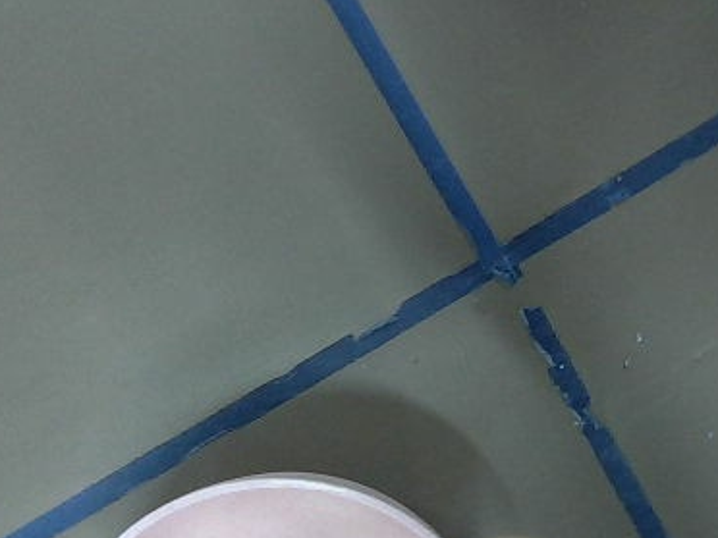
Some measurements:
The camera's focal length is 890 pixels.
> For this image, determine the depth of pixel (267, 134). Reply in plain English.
Somewhere near 13.8 inches.
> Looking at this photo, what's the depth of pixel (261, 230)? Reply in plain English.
Looks like 13.9 inches.
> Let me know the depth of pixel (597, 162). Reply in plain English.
Estimated at 13.5 inches.
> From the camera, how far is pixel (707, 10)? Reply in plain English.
Depth: 13.3 inches.
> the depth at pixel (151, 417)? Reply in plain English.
I'd estimate 14.1 inches.
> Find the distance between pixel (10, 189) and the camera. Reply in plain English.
I'd say 14.1 inches.
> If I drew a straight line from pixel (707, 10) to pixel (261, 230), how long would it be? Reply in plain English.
Looks like 7.5 inches.
